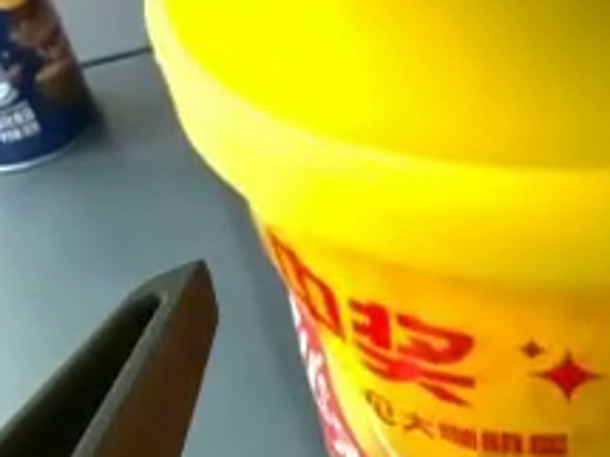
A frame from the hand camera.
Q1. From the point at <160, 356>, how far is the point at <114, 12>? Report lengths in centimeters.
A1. ~46.1 centimeters

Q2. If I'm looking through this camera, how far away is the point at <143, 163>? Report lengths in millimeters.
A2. About 425 millimeters from the camera.

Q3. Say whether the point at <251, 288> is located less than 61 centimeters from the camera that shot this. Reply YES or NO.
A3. YES

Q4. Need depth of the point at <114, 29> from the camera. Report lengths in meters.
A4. About 0.532 meters.

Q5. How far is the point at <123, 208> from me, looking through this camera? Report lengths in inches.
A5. Its depth is about 15.9 inches.

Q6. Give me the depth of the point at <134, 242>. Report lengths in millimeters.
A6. I'd say 385 millimeters.

